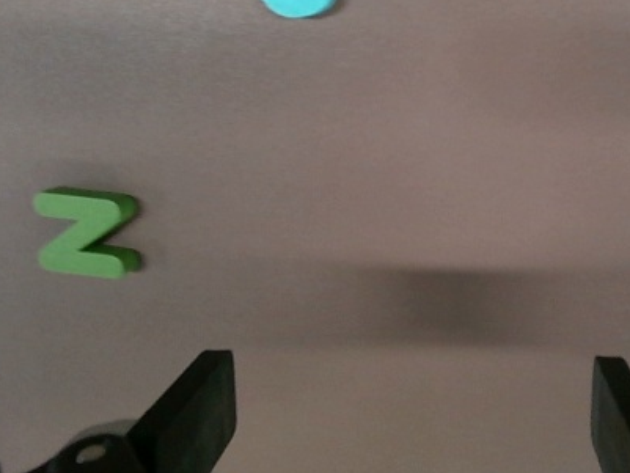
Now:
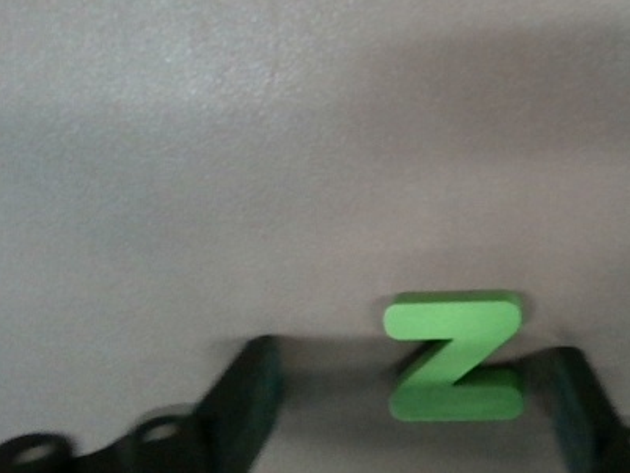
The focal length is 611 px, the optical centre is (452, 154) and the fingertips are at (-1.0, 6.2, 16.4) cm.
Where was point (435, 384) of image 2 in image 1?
[67, 249]
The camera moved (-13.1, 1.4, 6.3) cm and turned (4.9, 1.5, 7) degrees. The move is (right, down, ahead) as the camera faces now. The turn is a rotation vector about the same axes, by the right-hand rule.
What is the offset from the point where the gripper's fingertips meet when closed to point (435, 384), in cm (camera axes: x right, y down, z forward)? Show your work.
Match in image 1: (67, 249)
Lens distortion: small
With the camera's turn undone = (67, 249) rotated by (-4.9, -1.5, -7) degrees = (54, 355)
Shift in x = 54 - 435 = -381 px
Pixels from centre = 54 - 452 = -398 px
Depth = (focal length · move right - pixels from centre · move ahead) / shift = (611 · (-13.1) - (-398) · 6.3) / (-381) = (-8004.1 - (-2507.4)) / (-381) = -5496.7 / (-381) = 14.4 cm
Right of the camera = (x - centre x) · depth / focal length = (435 - 452) · 14.4 / 611 = -0.4 cm
Down from the camera = (y - centre y) · depth / focal length = (384 - 154) · 14.4 / 611 = 5.4 cm
Offset = (right, down, depth) - fingertips = (-0.4, 5.4, 14.4) - (-1.0, 6.2, 16.4) = (0.6, -0.8, -2.0) cm
Is that point where the fingertips would close? yes
